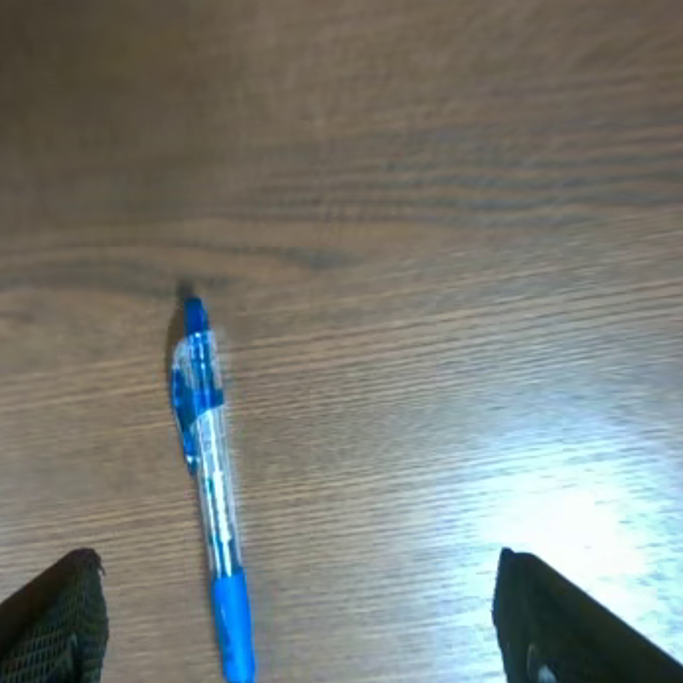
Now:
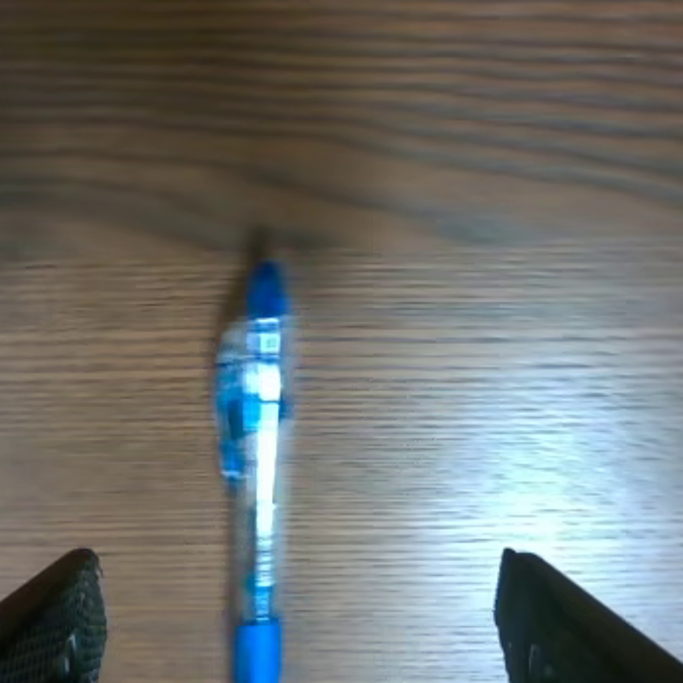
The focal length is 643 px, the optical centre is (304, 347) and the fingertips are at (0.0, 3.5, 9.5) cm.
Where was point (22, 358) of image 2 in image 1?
[36, 390]
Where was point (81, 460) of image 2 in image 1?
[83, 464]
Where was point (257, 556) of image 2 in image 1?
[217, 516]
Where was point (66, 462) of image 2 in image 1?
[71, 468]
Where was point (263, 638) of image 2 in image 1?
[233, 589]
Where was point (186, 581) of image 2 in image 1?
[171, 555]
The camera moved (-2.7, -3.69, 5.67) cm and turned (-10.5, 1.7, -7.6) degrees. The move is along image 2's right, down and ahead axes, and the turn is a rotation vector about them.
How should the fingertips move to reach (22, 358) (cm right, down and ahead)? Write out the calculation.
In image 1: (36, 390)
Lens distortion: small
With the camera's turn undone = (36, 390) rotated by (10.5, -1.7, 7.6) degrees = (15, 234)
Parallax in y = 234 − 358 = -124 px
Pixels from centre = 234 − 347 = -113 px
Depth = (focal length × move down − pixels from centre × move ahead) / parallax = (643 × (-3.69) − (-113) × 5.67) / (-124) = (-2372.67 − (-640.71)) / (-124) = -1731.96 / (-124) = 14.0 cm
Right of the camera = (x − centre x) × depth / focal length = (22 − 304) × 14.0 / 643 = -6.1 cm
Down from the camera = (y − centre y) × depth / focal length = (358 − 347) × 14.0 / 643 = 0.2 cm
From the fingertips = (right, down, depth) − fingertips = (-6.1, 0.2, 14.0) − (0.0, 3.5, 9.5) = (-6.1, -3.3, 4.5) cm
Is that point where the fingertips would close? no
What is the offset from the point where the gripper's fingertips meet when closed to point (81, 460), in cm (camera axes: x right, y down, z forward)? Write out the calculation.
In image 1: (83, 464)
Lens distortion: small
With the camera's turn undone = (83, 464) rotated by (10.5, -1.7, 7.6) degrees = (59, 315)
Parallax in y = 315 − 460 = -145 px
Pixels from centre = 315 − 347 = -32 px
Depth = (focal length × move down − pixels from centre × move ahead) / parallax = (643 × (-3.69) − (-32) × 5.67) / (-145) = (-2372.67 − (-181.44)) / (-145) = -2191.23 / (-145) = 15.1 cm
Right of the camera = (x − centre x) × depth / focal length = (81 − 304) × 15.1 / 643 = -5.2 cm
Down from the camera = (y − centre y) × depth / focal length = (460 − 347) × 15.1 / 643 = 2.7 cm
From the fingertips = (right, down, depth) − fingertips = (-5.2, 2.7, 15.1) − (0.0, 3.5, 9.5) = (-5.2, -0.8, 5.6) cm
Is that point where the fingertips would close? no
